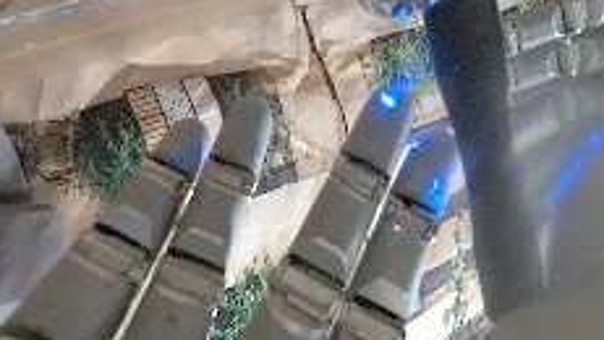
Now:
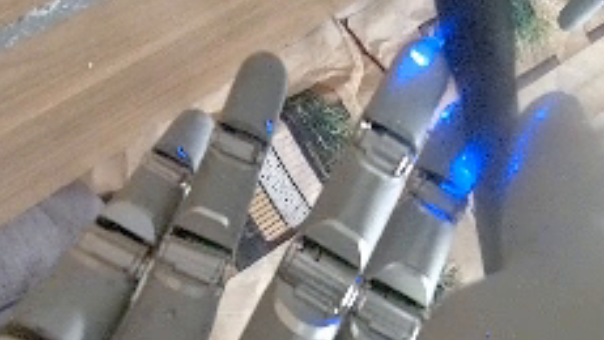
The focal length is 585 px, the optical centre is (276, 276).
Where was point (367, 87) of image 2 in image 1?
[307, 88]
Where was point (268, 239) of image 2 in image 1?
hidden
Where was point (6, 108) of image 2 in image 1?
out of view
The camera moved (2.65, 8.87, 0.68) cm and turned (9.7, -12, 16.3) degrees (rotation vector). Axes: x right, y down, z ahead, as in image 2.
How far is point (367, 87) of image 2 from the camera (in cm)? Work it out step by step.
In image 1: (307, 88)
Lens distortion: small, but non-square pixels can throw off triangulation
Depth: about 63.7 cm
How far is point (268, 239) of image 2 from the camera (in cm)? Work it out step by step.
In image 1: hidden, so can't triangulate
Depth: about 55.6 cm
